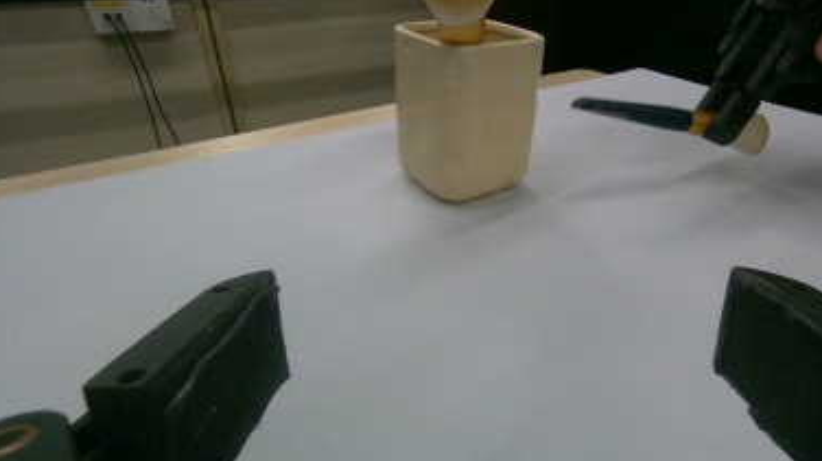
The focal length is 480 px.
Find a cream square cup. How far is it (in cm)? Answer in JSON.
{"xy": [464, 86], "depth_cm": 29.0}
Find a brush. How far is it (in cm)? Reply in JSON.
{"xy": [670, 119], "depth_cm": 35.6}
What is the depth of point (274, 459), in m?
0.18
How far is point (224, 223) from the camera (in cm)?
31.4
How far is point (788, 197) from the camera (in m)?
0.37
